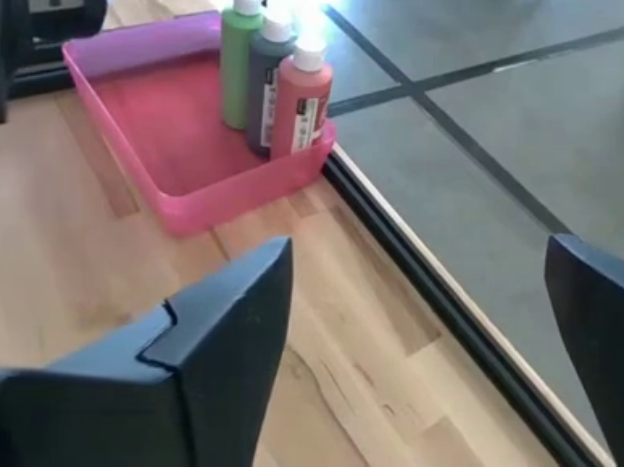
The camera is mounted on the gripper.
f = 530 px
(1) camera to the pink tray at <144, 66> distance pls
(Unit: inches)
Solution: Approximately 24.4 inches
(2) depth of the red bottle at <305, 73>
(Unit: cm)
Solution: Approximately 46.6 centimeters
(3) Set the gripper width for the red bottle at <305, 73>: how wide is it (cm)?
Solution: Approximately 4.5 centimeters
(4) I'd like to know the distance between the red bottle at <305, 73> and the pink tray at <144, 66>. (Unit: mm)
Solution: Approximately 266 millimeters
